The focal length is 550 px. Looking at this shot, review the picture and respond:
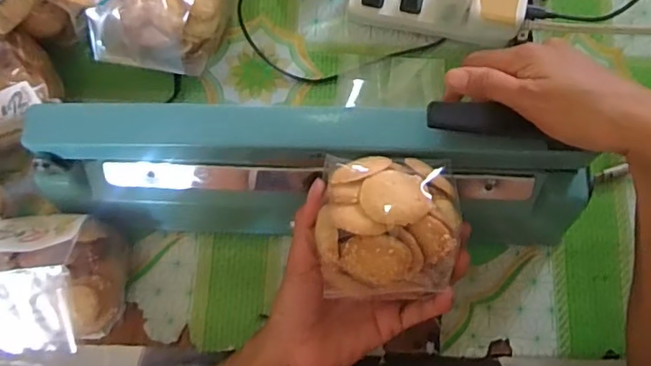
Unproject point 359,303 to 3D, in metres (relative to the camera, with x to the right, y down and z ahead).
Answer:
(0.024, 0.084, 0.389)

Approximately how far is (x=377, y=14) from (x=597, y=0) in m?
0.211

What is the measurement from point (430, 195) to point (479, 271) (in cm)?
15.6

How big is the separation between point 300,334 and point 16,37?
315mm

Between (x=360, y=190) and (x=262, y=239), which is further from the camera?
(x=262, y=239)

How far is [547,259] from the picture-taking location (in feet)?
1.475

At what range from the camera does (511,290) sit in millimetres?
442

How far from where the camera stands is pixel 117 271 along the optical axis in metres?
0.427

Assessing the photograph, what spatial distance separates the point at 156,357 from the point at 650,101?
0.472m

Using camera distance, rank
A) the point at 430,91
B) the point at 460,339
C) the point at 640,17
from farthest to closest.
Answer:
the point at 640,17, the point at 460,339, the point at 430,91

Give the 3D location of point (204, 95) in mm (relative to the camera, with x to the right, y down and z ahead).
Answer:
(-107, -79, 499)

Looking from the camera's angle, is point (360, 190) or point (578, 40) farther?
point (578, 40)

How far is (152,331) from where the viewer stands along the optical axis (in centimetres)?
44.3

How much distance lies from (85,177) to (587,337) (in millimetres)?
401

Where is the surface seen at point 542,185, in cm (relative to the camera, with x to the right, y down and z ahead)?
(15.5, 0.1, 38.7)

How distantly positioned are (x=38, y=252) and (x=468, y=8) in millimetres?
374

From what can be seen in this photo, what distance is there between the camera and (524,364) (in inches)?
39.87

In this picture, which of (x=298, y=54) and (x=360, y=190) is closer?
(x=360, y=190)

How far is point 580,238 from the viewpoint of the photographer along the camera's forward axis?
0.452 metres

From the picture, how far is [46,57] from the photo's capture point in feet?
1.514

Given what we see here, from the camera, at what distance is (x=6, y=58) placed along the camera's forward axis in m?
0.441

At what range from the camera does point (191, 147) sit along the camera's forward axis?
41.6 cm

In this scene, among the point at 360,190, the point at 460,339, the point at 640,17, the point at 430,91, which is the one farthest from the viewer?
the point at 640,17
